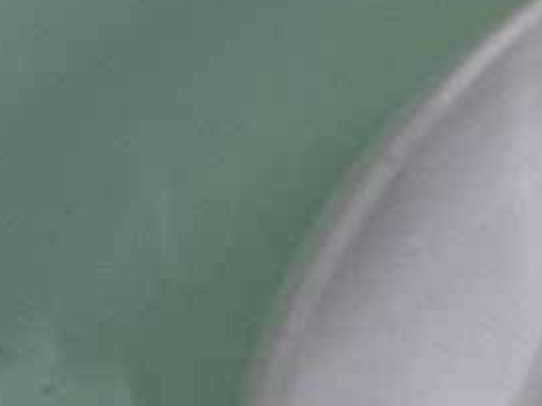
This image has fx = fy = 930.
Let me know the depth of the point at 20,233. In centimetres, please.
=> I'd say 16.6 cm.
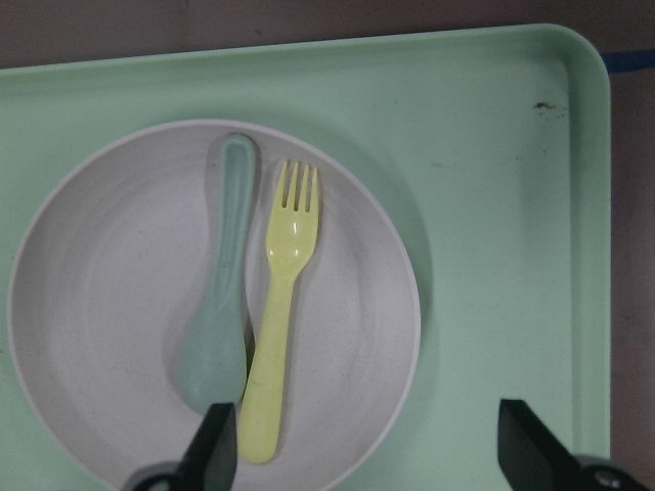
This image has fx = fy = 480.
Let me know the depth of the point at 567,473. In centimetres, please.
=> I'd say 10.9 cm.
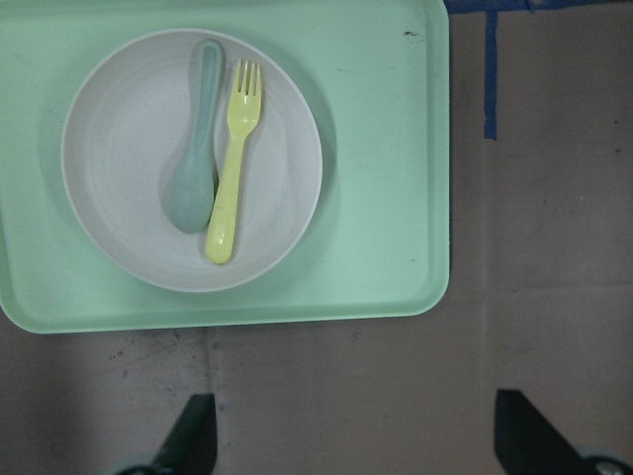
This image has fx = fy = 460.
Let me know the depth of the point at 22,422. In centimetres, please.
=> I'd say 40.6 cm.
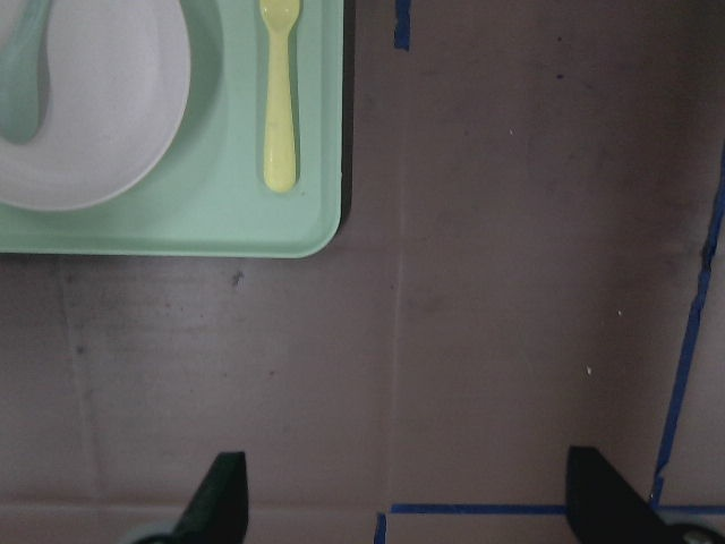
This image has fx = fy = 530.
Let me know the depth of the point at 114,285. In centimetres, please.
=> I'd say 39.3 cm.
